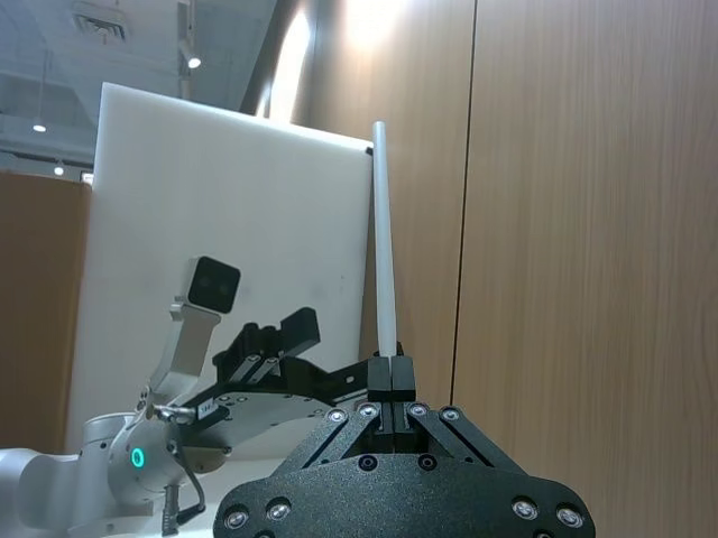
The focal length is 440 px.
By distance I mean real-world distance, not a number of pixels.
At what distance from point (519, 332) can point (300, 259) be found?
1.607 ft

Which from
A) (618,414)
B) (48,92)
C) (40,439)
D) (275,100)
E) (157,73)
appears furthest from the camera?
(48,92)

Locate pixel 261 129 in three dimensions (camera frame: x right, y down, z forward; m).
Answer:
(-0.192, -0.270, 0.849)

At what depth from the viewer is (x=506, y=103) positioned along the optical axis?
1.847 ft

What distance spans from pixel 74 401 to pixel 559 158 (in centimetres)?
81.0

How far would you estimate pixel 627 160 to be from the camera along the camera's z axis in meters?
0.402

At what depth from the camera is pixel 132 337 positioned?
0.760 m

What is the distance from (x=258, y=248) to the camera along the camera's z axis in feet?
2.783

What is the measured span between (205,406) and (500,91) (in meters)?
0.522

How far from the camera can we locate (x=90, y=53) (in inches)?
119.05

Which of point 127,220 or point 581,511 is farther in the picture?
point 127,220

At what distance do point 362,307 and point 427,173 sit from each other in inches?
13.03

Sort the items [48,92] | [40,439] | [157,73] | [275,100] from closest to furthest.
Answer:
1. [40,439]
2. [275,100]
3. [157,73]
4. [48,92]

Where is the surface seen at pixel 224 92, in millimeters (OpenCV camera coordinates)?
(-1158, -1503, 3727)

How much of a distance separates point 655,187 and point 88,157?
4770 millimetres

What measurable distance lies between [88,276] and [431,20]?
28.79 inches

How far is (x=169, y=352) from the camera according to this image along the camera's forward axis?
345 mm

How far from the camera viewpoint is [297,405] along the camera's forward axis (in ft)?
0.876

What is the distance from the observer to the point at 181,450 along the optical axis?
282mm

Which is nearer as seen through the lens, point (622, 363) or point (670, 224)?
point (670, 224)

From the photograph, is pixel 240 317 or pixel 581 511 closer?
pixel 581 511

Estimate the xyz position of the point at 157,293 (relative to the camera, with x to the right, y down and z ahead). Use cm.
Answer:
(-35.9, 4.2, 77.5)

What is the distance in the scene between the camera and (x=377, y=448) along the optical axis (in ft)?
0.481
